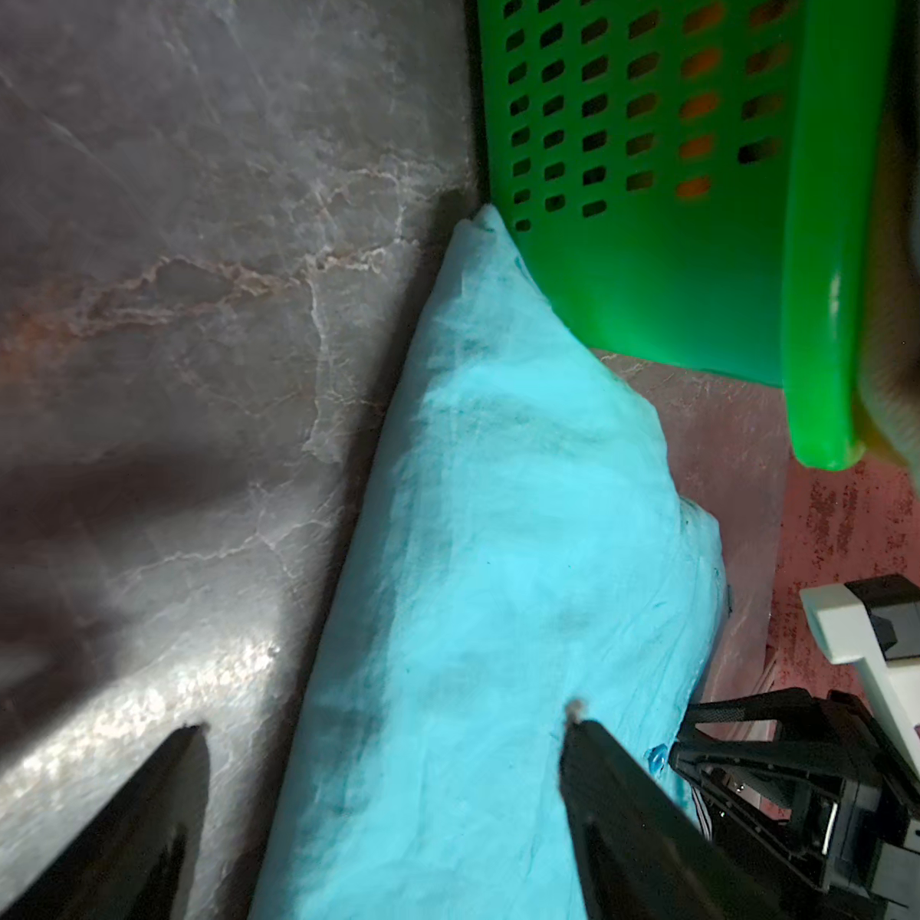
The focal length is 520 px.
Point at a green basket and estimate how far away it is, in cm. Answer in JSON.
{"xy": [685, 119], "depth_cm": 11.1}
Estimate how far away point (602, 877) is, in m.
0.08
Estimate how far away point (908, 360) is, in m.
0.09
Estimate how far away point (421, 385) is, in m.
0.14
